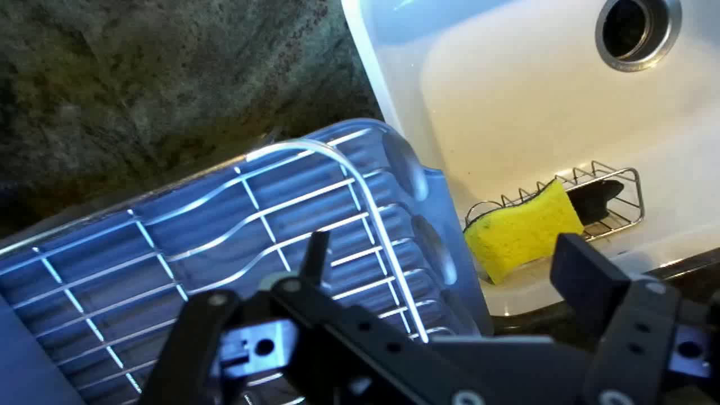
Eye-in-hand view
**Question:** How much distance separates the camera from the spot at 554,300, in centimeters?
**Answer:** 43cm.

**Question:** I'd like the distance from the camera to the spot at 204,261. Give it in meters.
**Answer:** 0.34m.

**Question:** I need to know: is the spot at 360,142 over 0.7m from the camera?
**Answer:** No.

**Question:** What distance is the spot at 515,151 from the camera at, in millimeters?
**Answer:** 587mm.

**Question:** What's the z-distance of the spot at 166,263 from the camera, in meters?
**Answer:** 0.34m.

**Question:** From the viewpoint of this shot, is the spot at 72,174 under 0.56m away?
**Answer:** Yes.

